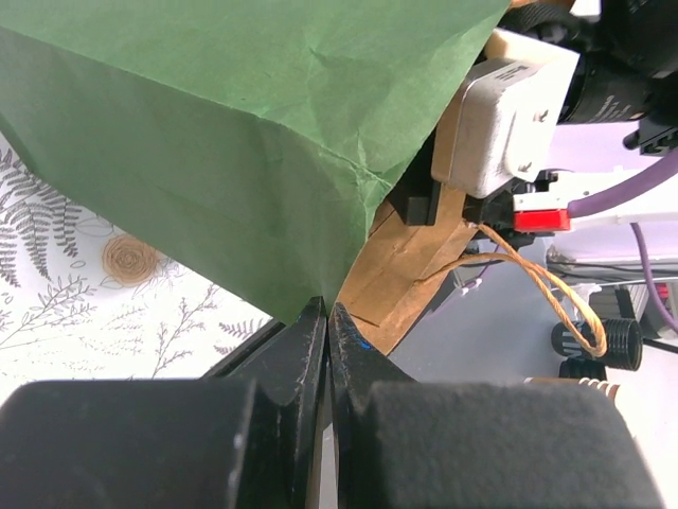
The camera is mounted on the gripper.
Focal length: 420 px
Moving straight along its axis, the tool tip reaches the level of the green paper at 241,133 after 2.4 cm.
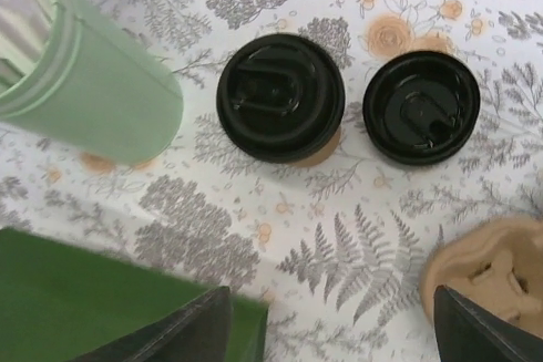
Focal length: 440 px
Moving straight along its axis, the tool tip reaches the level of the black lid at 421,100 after 23.3 cm.
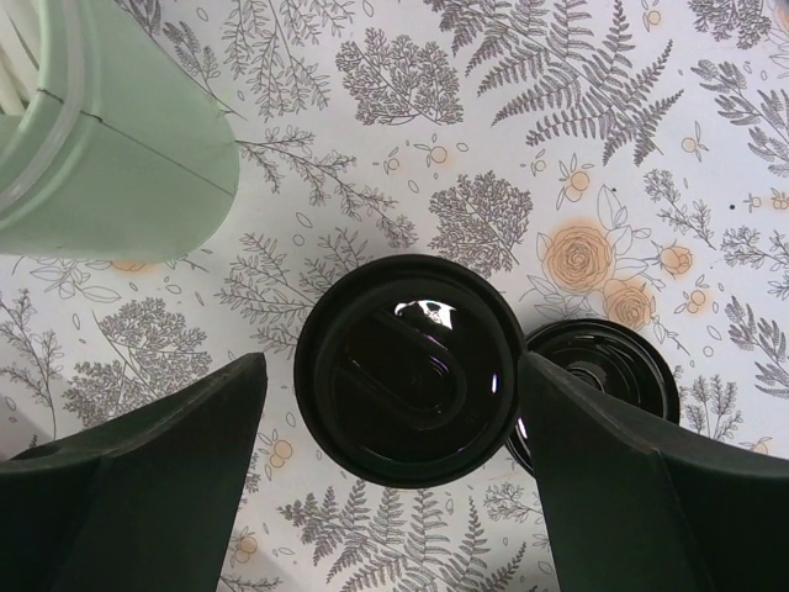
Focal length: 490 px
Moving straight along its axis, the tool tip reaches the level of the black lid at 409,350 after 1.5 cm.
